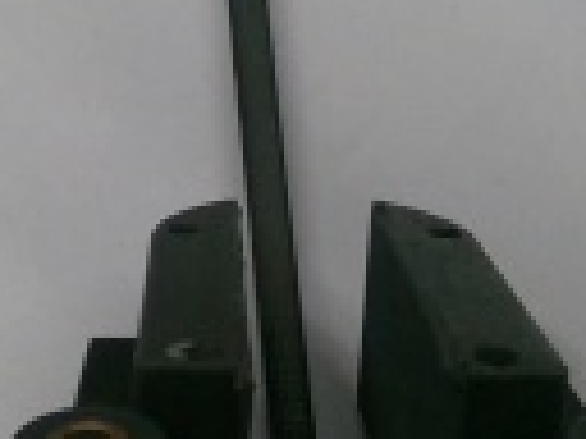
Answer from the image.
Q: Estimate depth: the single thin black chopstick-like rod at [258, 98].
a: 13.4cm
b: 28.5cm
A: a
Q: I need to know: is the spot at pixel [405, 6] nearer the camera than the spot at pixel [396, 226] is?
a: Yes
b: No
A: b
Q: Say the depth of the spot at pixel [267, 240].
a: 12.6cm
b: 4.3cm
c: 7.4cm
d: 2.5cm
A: a
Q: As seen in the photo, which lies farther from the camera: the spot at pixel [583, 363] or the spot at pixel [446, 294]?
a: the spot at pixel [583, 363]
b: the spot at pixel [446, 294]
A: a
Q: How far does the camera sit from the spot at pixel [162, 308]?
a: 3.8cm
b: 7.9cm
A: b
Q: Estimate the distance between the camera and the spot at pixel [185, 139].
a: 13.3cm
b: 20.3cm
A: a
